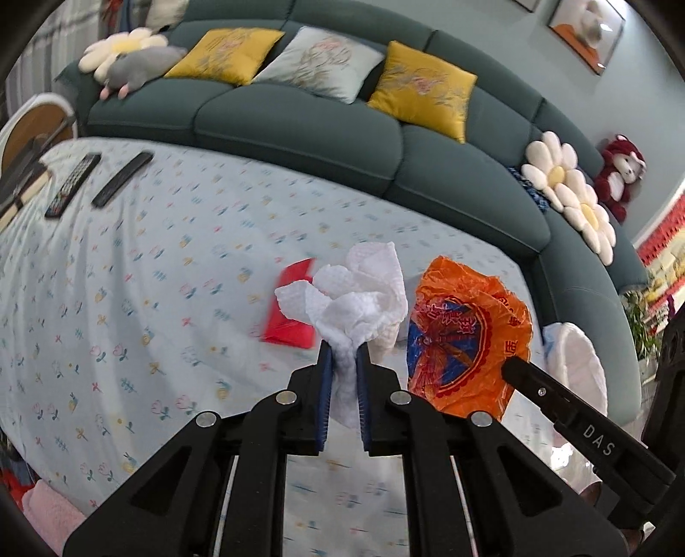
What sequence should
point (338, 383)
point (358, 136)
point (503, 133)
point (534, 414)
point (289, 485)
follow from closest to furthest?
point (338, 383), point (289, 485), point (534, 414), point (358, 136), point (503, 133)

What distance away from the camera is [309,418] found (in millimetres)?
71

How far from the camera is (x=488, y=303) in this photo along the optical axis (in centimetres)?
15.3

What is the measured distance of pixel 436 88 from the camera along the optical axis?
839 mm

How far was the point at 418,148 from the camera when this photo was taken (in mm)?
801

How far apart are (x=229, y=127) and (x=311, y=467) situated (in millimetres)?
874

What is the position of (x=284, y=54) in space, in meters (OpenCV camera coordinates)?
(-0.242, -0.923, 0.777)

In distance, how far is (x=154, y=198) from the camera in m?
0.314

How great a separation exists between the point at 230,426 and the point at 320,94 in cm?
104.5

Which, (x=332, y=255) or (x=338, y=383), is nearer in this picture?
(x=338, y=383)

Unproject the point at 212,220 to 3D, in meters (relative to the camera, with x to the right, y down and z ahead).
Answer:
(-0.178, -0.078, 0.323)

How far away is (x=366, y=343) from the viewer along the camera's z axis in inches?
4.51

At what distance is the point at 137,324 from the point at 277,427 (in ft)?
0.826

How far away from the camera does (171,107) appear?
634 millimetres

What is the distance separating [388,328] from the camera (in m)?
0.130

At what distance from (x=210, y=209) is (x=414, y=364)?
0.329 metres

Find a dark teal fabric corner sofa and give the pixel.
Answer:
[299,124]

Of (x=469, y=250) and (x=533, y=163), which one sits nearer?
(x=469, y=250)
